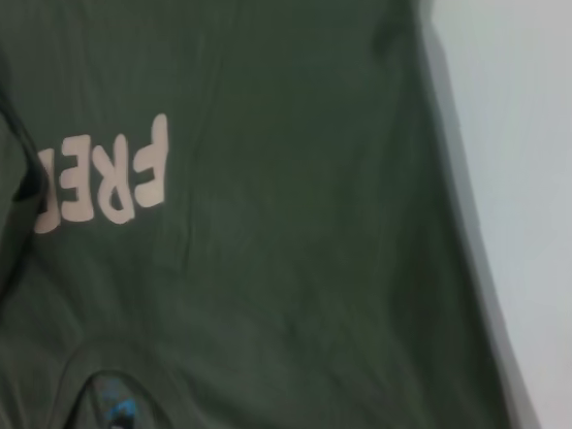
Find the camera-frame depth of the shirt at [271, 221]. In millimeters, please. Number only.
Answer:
289
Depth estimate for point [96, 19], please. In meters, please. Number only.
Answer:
0.383
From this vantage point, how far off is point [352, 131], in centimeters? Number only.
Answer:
25.7
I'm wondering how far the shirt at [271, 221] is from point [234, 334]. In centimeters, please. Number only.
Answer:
6.4
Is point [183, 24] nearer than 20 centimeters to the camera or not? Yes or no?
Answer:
no
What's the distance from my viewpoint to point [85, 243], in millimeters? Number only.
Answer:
408
